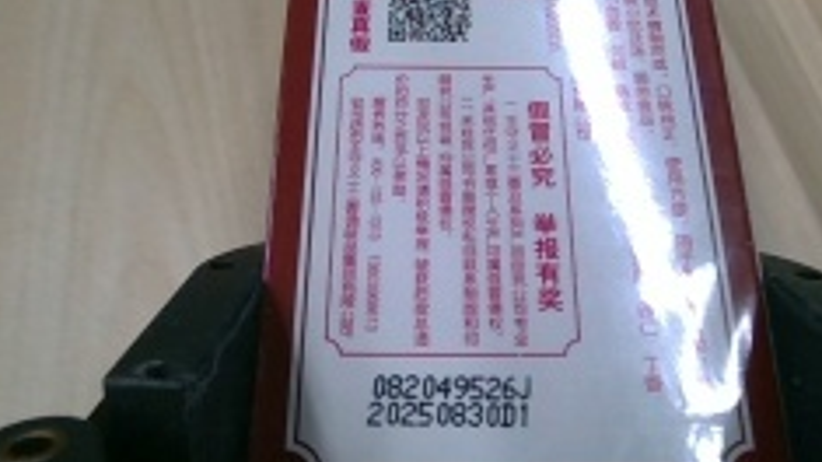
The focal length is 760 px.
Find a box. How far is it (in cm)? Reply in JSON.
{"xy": [519, 372], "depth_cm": 7.5}
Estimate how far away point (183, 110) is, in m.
0.161
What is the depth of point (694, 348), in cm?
7.6
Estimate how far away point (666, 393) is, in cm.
7.4
